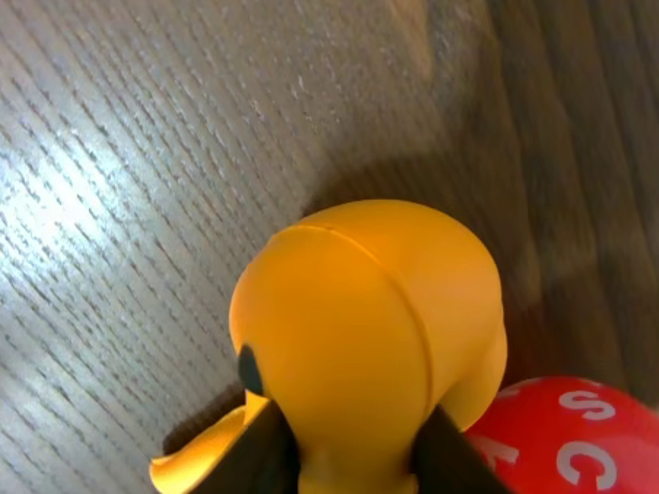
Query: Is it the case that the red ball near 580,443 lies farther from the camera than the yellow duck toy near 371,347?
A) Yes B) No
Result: A)
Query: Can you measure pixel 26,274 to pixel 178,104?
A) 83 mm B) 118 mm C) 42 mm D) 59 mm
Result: D)
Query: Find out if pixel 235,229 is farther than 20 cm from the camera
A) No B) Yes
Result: A)
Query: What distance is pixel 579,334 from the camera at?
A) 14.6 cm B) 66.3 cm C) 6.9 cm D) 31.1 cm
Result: A)
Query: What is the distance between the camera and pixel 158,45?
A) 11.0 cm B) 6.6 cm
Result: A)
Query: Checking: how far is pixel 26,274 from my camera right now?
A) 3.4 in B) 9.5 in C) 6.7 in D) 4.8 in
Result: D)
